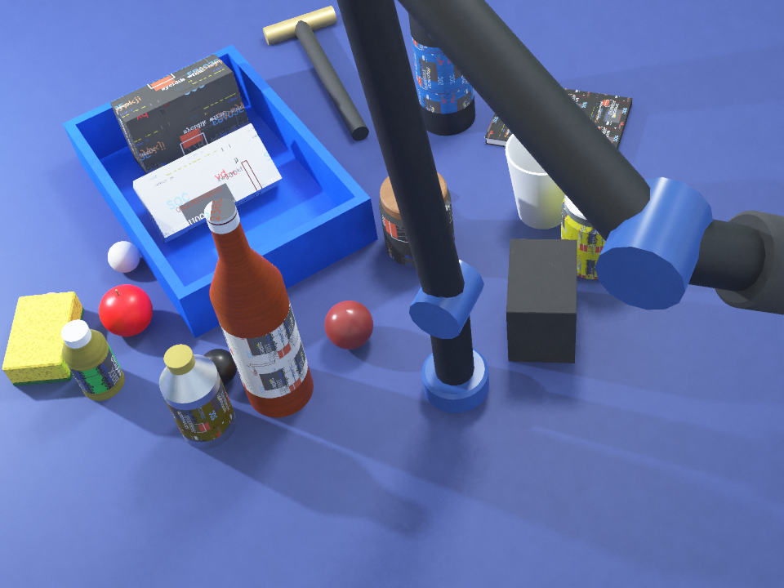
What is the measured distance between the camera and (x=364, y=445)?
1.183m

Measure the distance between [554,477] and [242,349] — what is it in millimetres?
353

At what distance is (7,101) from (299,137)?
0.513 meters

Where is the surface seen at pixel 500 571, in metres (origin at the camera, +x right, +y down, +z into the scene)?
(0.107, 0.275, 1.075)

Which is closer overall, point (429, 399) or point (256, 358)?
point (256, 358)

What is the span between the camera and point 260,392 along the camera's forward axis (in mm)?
1181

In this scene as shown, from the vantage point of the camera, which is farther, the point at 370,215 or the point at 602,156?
the point at 370,215

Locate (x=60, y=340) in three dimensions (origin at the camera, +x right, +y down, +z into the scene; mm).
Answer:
(-391, 55, 1275)

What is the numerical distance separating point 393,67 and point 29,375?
2.137 feet

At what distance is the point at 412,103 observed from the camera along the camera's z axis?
0.894 meters

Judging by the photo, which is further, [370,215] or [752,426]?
[370,215]

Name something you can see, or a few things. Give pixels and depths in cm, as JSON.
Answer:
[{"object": "box", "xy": [206, 180], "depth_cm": 138.8}, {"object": "sponge", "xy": [40, 339], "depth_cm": 128.0}]

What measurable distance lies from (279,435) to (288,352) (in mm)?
113

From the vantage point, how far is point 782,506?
108.5 centimetres

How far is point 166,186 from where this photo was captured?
1.376 metres

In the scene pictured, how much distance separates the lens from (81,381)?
1233mm

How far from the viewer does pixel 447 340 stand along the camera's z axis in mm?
1114

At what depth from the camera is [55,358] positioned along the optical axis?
4.133 feet
